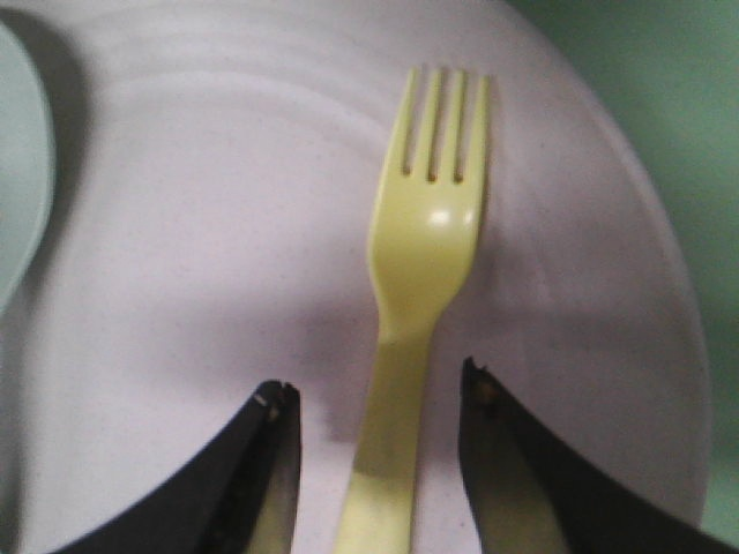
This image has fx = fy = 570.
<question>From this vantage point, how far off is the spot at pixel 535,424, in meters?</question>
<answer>0.090 meters.</answer>
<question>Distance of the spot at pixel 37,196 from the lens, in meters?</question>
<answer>0.135 meters.</answer>
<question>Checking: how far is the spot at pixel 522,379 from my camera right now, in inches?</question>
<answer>5.4 inches.</answer>
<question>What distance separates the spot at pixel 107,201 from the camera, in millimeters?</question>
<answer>145 millimeters.</answer>
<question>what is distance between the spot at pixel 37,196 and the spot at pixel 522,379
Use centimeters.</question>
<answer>12.3 centimeters.</answer>
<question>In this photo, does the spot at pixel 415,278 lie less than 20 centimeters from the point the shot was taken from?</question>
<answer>Yes.</answer>
